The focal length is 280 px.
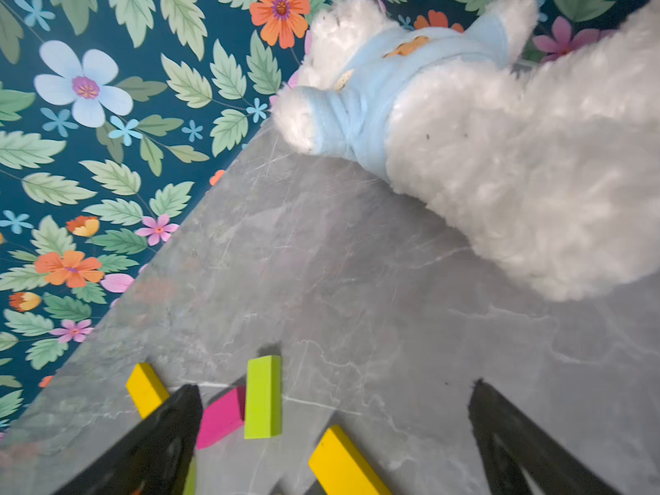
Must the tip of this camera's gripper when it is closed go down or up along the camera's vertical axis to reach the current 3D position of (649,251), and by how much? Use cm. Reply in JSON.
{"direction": "up", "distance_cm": 4.8}

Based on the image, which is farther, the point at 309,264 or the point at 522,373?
the point at 309,264

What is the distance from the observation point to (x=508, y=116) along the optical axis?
0.455ft

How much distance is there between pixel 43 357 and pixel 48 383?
0.055m

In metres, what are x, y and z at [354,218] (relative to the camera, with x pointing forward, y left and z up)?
(0.279, -0.025, 0.028)

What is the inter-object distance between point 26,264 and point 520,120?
0.577m

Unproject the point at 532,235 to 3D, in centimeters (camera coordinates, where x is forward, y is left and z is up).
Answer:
(10.4, -7.5, 0.4)

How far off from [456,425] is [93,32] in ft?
1.511

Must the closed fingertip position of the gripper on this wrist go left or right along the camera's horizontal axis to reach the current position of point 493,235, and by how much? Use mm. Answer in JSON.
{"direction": "right", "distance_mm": 69}

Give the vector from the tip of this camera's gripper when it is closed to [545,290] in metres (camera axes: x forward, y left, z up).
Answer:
(0.008, -0.080, 0.034)

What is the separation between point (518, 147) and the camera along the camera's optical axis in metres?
0.119

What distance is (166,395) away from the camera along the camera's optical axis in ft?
1.059

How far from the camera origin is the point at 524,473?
0.072 m

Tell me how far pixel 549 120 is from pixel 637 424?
0.496ft

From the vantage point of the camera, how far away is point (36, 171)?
0.322 m

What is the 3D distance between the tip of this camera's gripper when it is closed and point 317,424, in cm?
15.7

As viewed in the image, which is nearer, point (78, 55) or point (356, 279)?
point (356, 279)

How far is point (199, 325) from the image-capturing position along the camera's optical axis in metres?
0.342

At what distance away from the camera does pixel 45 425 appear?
453 millimetres

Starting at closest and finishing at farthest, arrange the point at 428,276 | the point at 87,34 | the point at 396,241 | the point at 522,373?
the point at 522,373
the point at 428,276
the point at 396,241
the point at 87,34

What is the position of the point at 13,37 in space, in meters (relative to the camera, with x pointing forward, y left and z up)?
(0.253, 0.301, 0.185)

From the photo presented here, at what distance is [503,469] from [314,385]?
0.179 metres

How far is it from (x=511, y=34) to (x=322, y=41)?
0.434 ft

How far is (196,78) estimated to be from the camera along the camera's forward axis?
340mm

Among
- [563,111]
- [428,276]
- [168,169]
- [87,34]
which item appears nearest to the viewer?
[563,111]

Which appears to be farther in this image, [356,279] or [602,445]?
[356,279]

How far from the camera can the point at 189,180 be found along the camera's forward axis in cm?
41.4
